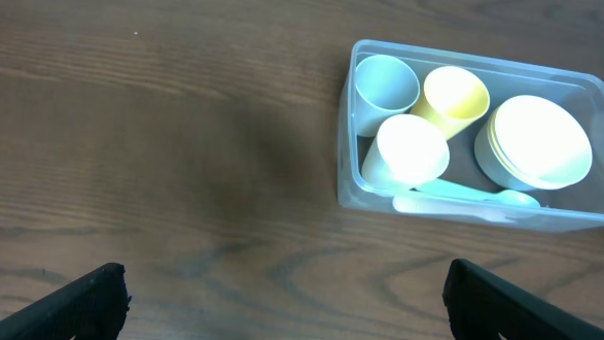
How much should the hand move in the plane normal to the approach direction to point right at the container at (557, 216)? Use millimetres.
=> 280 millimetres to the right and 125 millimetres down
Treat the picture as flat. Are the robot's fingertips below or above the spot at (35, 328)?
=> above
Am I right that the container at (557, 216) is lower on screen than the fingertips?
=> no
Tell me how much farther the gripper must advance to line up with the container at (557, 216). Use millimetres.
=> 203 millimetres
